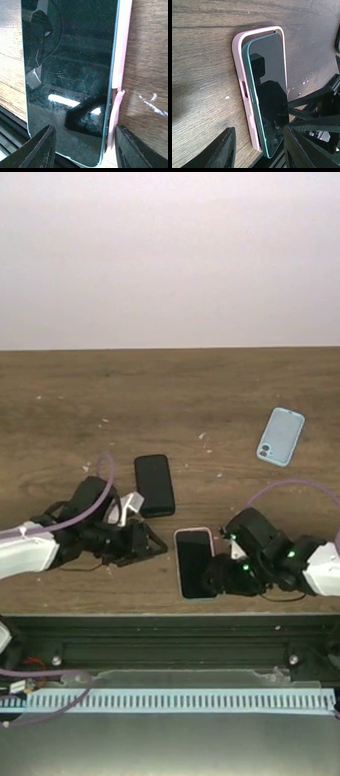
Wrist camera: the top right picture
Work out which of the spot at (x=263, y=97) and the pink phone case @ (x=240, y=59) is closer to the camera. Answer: The pink phone case @ (x=240, y=59).
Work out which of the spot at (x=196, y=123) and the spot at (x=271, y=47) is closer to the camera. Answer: The spot at (x=196, y=123).
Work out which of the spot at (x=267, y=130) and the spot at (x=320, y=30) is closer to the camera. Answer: The spot at (x=267, y=130).
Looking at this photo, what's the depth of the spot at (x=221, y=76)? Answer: 12.5 centimetres.
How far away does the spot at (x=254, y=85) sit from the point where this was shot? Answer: 13.0 centimetres.
